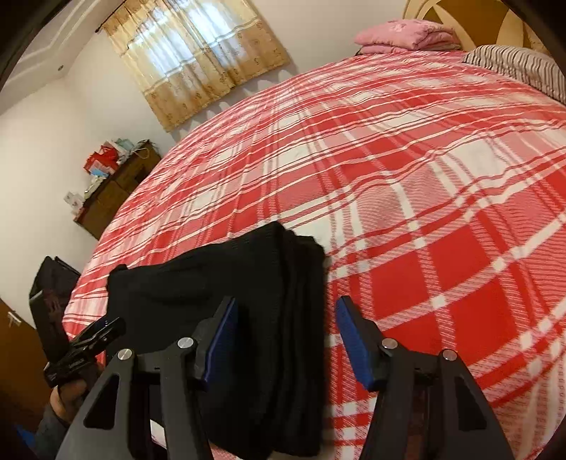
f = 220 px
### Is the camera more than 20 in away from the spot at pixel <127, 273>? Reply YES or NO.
NO

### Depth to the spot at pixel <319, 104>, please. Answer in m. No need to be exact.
0.40 m

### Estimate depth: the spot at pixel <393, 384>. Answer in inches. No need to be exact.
2 in

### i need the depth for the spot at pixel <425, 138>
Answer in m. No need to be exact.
0.18 m

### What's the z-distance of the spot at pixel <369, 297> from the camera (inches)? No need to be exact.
4 in

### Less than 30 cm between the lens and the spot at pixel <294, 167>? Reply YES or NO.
YES

